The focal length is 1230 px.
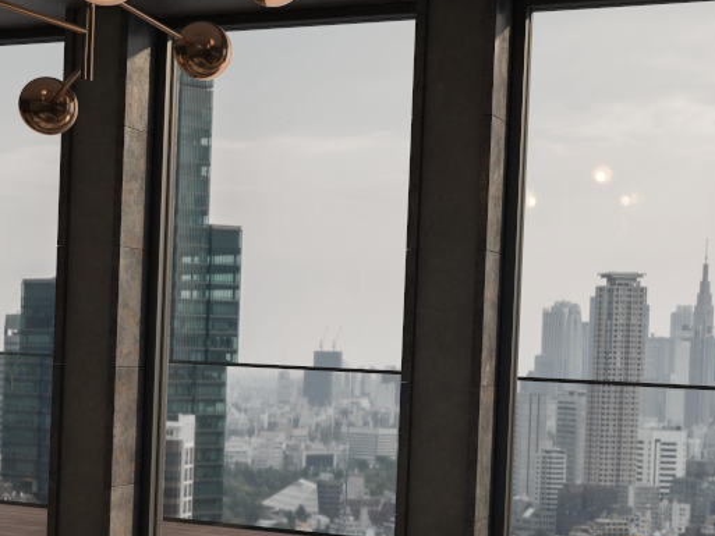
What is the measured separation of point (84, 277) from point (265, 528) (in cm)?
157

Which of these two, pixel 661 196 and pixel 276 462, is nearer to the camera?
pixel 661 196

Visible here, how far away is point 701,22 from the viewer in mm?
5418

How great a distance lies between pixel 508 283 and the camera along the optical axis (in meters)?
5.64

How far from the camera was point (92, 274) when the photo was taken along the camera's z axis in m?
6.30

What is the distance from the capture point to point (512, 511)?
559cm

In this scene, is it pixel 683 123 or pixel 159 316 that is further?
pixel 159 316

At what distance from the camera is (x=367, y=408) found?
5.92 metres

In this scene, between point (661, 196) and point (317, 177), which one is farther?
point (317, 177)

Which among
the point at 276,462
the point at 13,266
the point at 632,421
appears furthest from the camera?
the point at 13,266

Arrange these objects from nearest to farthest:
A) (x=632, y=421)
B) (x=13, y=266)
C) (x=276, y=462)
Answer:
1. (x=632, y=421)
2. (x=276, y=462)
3. (x=13, y=266)

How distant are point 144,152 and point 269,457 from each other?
1.68 metres

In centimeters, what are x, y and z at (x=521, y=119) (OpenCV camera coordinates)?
(75, -68, 568)

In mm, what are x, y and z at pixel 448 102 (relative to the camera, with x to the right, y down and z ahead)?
(408, -739, 5585)

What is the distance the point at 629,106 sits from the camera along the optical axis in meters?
5.52

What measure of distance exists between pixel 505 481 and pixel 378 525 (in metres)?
0.69

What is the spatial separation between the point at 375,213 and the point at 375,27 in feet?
2.96

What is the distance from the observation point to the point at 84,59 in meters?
3.47

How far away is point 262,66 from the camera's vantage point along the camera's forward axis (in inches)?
248

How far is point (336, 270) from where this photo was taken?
19.8ft

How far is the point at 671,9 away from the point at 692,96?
0.41m

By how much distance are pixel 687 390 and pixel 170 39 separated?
10.4ft

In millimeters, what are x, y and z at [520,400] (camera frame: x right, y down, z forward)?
(751, 610, 5616)
